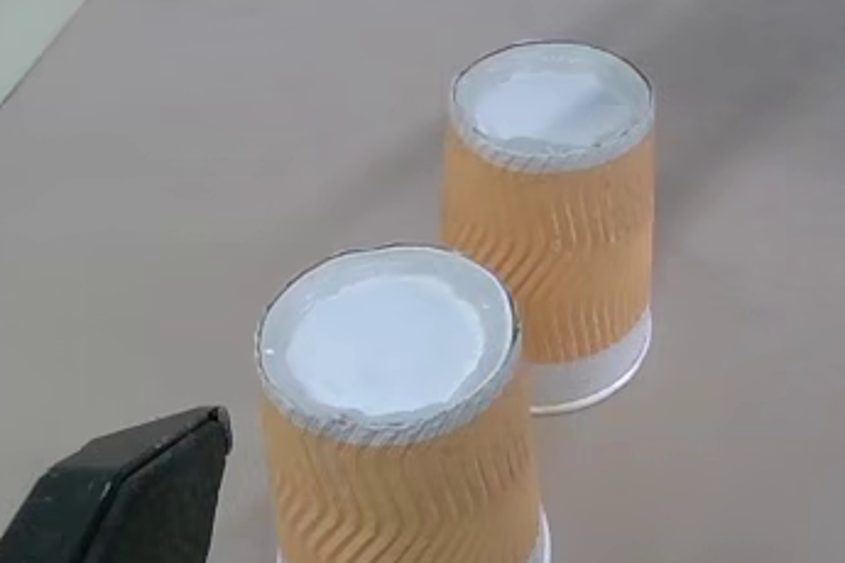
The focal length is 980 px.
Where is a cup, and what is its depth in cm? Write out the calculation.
Position in the image: (388, 348)
Edge pixels: (270, 480), (530, 443)
Apparent size = √((530 − 270)² + (480 − 443)²) = 263 px
Physical size ≈ 5.5 cm
Depth = focal length × physical size / apparent size = 980 × 5.5 / 263 = 20.5 cm
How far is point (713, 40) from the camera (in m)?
0.412
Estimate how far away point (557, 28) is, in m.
0.420
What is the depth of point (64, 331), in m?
0.311
